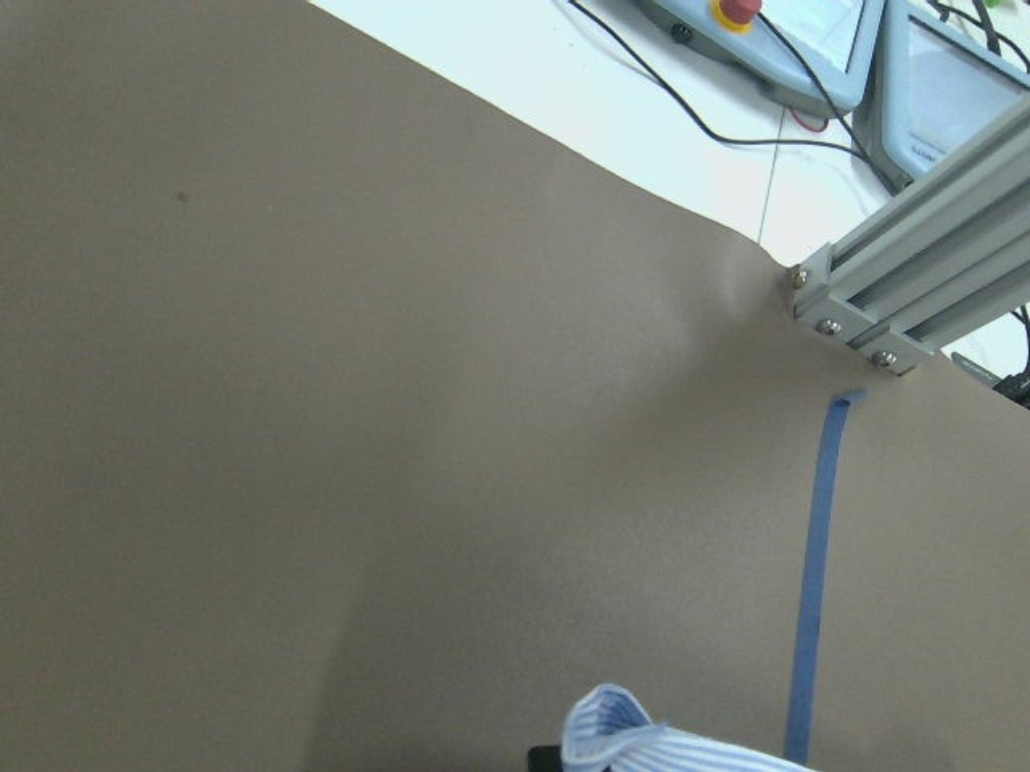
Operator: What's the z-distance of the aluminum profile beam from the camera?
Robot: about 29.2 cm
